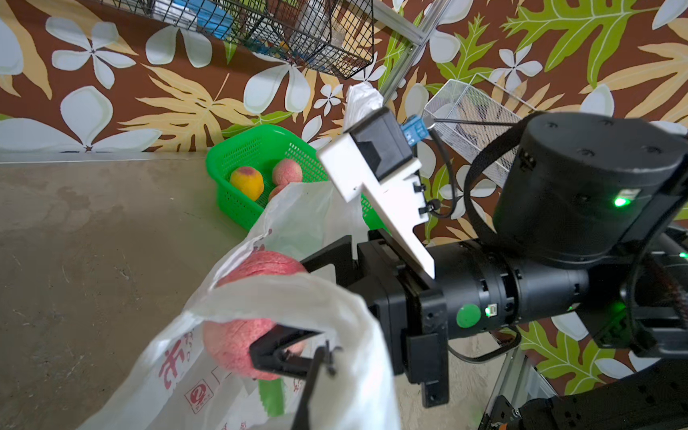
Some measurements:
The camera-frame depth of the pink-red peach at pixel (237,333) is 0.15 metres.
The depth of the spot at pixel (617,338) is 0.16 metres.
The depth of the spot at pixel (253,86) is 0.58 metres.
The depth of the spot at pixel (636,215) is 0.12 metres.
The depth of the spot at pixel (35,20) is 0.32 metres.
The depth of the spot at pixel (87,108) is 0.42 metres.
